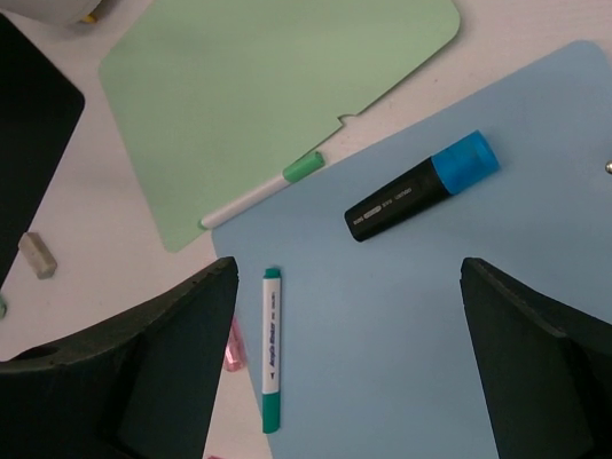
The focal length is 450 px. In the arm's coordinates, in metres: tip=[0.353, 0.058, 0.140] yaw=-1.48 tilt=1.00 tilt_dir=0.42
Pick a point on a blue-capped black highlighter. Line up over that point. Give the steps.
Blue-capped black highlighter: pixel (467, 161)
Spot straight below the gripper: (458, 252)
Gap right in the image: about 0.012 m
Gap up in the image: about 0.053 m
Image right, in the arm's axes = (cos(yaw), sin(yaw)) = (cos(-1.48), sin(-1.48)) = (0.091, -0.996)
Image up, in the arm's axes = (-sin(yaw), cos(yaw)) = (0.996, 0.091)
Move = gap right * image right + gap up * image up = 0.012 * (0.091, -0.996) + 0.053 * (0.996, 0.091) = (0.054, -0.007) m
New position = tip + move = (0.353, 0.058) + (0.054, -0.007) = (0.407, 0.051) m
Distance to move = sqrt(0.054^2 + (-0.007)^2) = 0.054 m
Lined up already (within 0.02 m)? 0.054 >= 0.02, so no
